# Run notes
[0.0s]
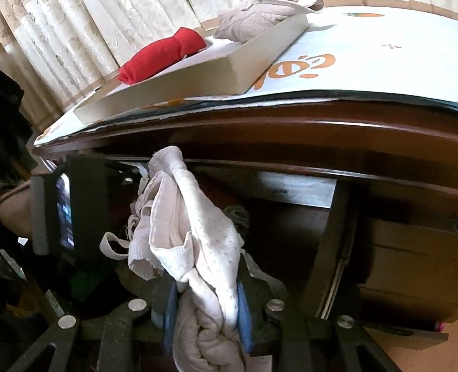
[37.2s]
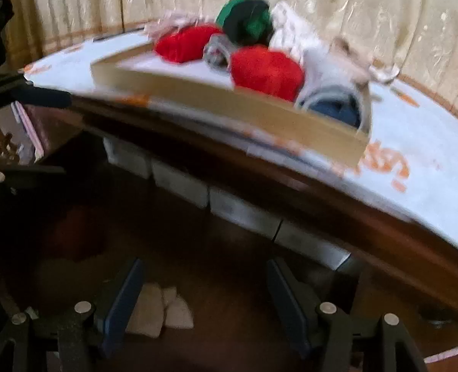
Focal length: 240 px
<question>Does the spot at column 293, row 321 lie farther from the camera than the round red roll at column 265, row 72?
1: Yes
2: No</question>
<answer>2</answer>
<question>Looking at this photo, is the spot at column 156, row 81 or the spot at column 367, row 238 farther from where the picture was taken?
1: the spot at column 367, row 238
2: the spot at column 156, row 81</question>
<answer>2</answer>
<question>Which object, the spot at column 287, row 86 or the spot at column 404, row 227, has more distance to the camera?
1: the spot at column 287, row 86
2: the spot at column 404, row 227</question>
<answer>1</answer>
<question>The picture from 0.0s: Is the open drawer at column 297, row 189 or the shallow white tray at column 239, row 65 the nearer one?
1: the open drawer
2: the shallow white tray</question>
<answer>2</answer>
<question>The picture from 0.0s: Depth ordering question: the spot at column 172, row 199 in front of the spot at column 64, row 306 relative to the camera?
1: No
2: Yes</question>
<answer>2</answer>
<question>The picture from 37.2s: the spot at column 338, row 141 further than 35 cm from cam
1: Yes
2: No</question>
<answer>2</answer>
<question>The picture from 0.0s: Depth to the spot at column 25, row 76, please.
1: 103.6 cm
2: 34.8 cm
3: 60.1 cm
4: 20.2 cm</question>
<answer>1</answer>
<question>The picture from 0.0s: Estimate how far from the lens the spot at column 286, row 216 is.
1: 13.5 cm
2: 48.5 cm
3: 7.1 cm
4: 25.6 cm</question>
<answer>4</answer>
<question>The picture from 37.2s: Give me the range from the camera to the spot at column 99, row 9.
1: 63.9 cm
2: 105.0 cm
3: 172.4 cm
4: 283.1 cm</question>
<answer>1</answer>
